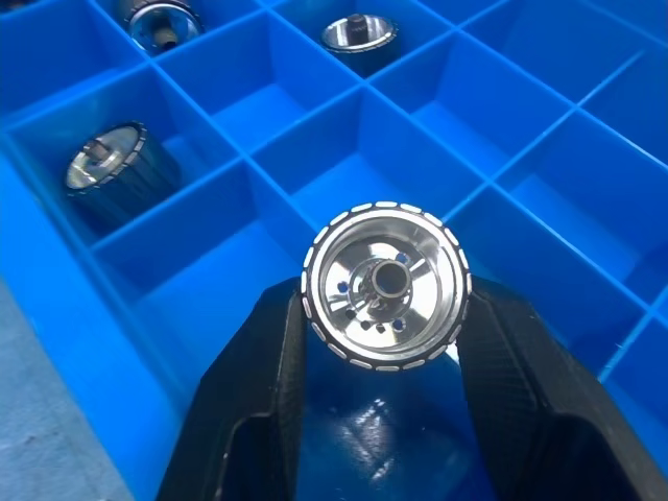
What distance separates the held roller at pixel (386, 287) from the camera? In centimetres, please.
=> The held roller at pixel (386, 287) sits about 9.5 cm away.
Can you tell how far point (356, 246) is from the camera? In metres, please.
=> It's roughly 0.101 m from the lens.
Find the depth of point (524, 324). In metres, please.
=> About 0.075 m.
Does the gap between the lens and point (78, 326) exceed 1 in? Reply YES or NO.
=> YES
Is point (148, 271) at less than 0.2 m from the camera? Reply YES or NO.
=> YES
